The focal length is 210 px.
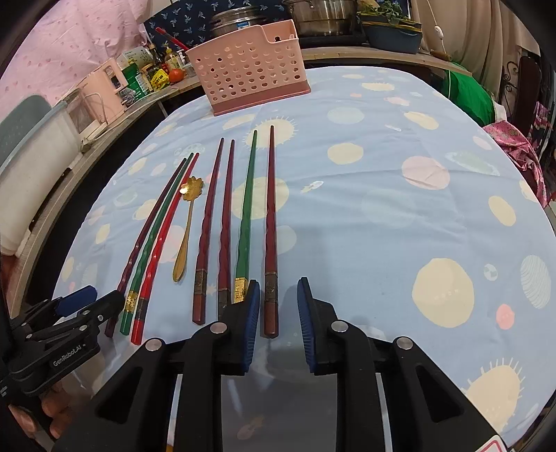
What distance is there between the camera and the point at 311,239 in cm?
14.7

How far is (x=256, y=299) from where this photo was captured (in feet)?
0.349

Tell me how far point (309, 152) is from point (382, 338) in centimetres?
17.7

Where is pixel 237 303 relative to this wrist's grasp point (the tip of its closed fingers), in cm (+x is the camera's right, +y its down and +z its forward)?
(-2.1, -0.4, -3.5)

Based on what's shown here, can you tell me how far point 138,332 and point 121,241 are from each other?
0.407ft

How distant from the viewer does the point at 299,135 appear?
0.228 metres

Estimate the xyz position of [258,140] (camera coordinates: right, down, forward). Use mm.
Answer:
(-26, -113, 243)

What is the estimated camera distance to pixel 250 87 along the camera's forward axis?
306 mm

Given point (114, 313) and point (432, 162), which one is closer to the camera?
point (114, 313)

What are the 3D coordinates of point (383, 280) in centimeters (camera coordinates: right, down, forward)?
(6.3, 2.8, 11.8)

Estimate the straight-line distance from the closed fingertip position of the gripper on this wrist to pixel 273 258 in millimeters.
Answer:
26

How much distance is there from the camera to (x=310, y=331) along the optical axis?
0.255 feet

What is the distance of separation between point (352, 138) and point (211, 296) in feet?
0.653

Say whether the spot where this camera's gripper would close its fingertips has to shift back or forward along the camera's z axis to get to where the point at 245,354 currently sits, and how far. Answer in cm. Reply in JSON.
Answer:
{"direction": "back", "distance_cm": 6.1}

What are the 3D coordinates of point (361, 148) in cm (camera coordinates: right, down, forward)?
(8.1, -8.4, 19.0)

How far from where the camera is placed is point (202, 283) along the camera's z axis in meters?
0.142

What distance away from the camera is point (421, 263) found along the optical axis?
116 mm

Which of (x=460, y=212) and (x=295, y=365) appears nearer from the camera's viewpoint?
(x=295, y=365)

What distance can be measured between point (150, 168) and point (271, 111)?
21.2 cm

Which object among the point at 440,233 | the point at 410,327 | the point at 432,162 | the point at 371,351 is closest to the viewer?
the point at 371,351

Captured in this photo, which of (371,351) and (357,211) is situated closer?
(371,351)

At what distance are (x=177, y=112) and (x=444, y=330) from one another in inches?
25.99

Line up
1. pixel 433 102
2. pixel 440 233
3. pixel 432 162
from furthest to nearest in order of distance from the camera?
1. pixel 433 102
2. pixel 432 162
3. pixel 440 233

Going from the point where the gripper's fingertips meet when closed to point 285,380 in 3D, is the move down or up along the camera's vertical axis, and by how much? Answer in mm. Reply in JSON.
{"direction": "down", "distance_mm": 44}

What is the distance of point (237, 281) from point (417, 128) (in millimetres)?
252

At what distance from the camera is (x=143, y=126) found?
562 mm

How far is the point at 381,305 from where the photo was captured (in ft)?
0.359
